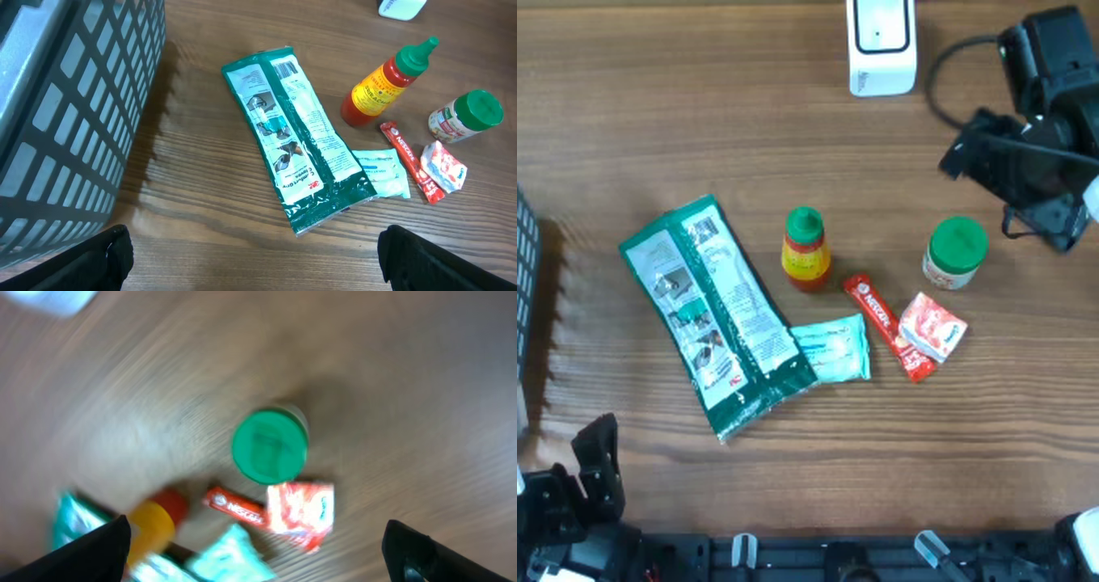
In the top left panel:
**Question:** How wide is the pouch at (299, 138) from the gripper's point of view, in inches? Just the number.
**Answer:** 5

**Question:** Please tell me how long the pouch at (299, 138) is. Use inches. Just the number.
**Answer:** 12

